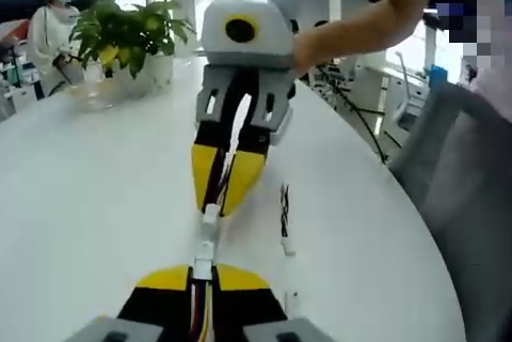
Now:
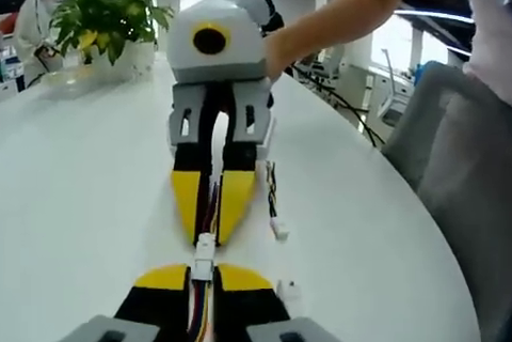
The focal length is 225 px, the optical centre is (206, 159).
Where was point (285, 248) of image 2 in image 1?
[292, 263]
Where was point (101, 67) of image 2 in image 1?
[123, 81]
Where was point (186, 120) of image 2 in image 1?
moved
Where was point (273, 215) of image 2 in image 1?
[284, 235]
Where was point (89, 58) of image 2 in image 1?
[109, 71]
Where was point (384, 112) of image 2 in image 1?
[399, 116]
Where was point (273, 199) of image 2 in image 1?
[285, 220]
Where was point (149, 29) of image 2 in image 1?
[168, 41]
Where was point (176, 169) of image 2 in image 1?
moved
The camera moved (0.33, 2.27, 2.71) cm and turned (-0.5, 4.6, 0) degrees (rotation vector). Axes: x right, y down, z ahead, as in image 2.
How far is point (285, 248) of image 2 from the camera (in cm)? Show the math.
In image 1: (292, 263)
Lens distortion: too large to triangulate
Depth ≈ 13.9 cm
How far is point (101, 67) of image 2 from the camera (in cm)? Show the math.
In image 1: (123, 81)
Lens distortion: too large to triangulate
Depth ≈ 53.3 cm
